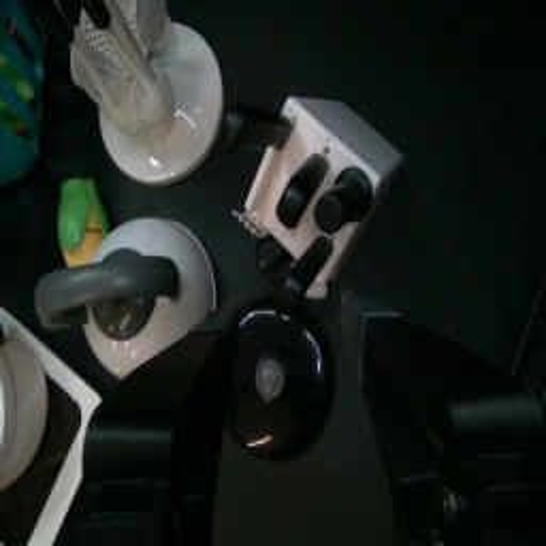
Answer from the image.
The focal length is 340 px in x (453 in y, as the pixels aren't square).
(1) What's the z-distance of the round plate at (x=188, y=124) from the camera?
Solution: About 13.6 inches
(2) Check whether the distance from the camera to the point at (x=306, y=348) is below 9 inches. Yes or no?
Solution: No
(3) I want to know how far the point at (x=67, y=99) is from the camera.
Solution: About 15.0 inches
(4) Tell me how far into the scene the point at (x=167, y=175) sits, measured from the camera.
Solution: About 13.6 inches
